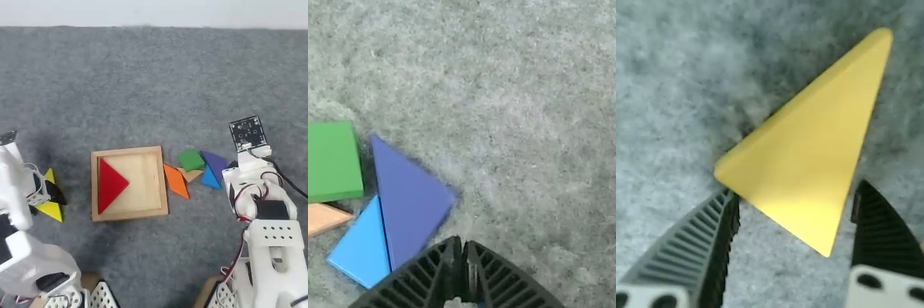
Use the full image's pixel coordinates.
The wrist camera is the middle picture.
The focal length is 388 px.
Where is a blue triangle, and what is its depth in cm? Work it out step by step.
Location: (362, 249)
Edges: (350, 227), (388, 256)
Size in pixels = √((388 − 350)² + (256 − 227)²) = 48 px
True size ≈ 2.0 cm
Distance = focal length × true size / size in pixels = 388 × 2.0 / 48 = 16.2 cm
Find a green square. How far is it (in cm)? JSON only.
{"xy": [315, 161], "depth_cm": 16.2}
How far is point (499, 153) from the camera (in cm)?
19.1
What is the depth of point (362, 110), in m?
0.184
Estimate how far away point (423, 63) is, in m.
0.196
